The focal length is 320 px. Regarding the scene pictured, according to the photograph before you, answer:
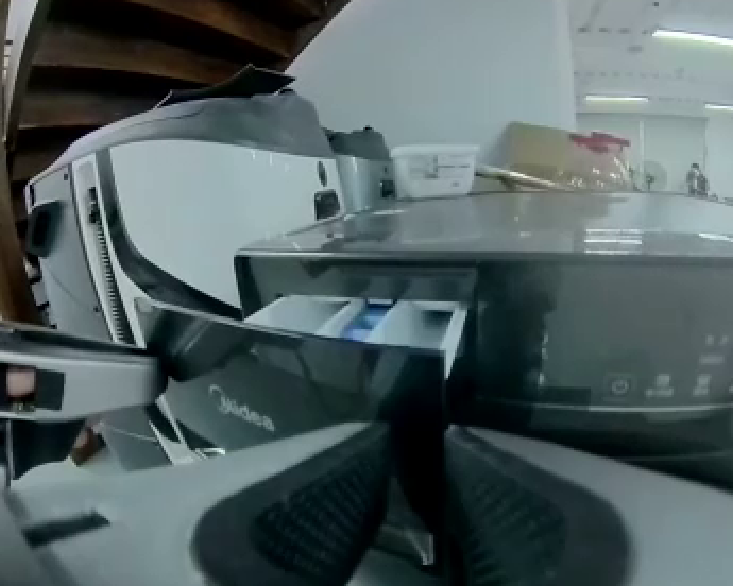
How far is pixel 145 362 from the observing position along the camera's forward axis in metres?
0.19

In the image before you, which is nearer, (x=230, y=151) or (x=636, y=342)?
(x=636, y=342)

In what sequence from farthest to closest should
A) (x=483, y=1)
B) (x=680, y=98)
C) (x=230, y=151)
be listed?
(x=680, y=98), (x=483, y=1), (x=230, y=151)

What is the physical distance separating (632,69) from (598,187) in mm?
4240

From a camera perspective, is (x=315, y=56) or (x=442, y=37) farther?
(x=315, y=56)

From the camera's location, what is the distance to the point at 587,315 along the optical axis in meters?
0.15

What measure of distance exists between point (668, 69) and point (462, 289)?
5173 millimetres

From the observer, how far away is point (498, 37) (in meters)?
1.17

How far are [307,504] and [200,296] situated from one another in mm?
487

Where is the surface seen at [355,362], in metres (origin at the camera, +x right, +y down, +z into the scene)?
(-0.004, 0.025, 0.115)

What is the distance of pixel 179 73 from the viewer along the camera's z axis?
3.733 feet

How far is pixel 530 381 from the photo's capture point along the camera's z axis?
0.568ft

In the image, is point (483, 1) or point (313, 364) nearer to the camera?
point (313, 364)

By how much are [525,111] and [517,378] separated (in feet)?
5.21

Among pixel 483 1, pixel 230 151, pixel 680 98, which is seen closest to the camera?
pixel 230 151

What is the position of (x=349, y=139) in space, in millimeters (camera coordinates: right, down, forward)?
(-76, -563, 1111)

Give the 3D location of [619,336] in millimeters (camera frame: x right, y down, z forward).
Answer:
(136, 26, 141)

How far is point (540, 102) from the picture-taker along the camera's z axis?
124.4 cm

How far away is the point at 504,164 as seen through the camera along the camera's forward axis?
1.31 m

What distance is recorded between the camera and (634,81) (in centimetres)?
288.1

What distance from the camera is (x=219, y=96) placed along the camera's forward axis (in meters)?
0.54

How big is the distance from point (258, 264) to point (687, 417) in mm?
326

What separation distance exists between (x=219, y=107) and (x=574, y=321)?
55.9 centimetres
